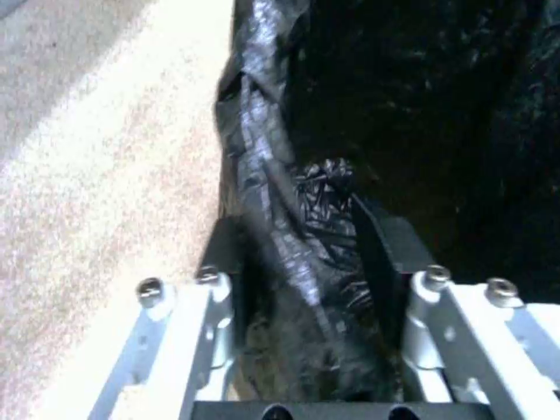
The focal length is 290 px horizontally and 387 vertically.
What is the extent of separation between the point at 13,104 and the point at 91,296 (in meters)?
0.188

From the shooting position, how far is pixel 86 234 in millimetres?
316

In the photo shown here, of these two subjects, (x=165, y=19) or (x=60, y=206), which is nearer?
(x=60, y=206)

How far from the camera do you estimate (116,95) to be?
1.169ft

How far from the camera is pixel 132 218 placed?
1.088 ft

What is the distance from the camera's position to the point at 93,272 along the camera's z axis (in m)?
0.310

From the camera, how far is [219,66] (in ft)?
1.328

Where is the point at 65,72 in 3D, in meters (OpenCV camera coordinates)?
(-0.262, -0.129, 0.345)

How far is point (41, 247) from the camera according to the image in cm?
30.2

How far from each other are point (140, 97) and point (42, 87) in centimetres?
10.4

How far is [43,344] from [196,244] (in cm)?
16.6

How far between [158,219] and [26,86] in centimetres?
18.8

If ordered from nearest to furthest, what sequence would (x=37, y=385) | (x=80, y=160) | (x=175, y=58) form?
(x=37, y=385) < (x=80, y=160) < (x=175, y=58)

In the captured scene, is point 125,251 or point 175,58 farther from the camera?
point 175,58

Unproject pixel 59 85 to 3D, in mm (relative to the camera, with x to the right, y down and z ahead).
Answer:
(-265, -116, 340)

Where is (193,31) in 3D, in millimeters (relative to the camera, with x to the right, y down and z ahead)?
(-124, -195, 405)

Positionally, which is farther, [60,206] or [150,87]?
[150,87]

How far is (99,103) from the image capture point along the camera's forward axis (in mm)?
349

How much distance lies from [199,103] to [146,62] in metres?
0.079

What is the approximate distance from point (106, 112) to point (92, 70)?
0.047 meters

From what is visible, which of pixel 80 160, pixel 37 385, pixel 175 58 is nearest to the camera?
pixel 37 385

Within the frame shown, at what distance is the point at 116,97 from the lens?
35.6cm

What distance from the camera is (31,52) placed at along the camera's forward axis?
0.336m
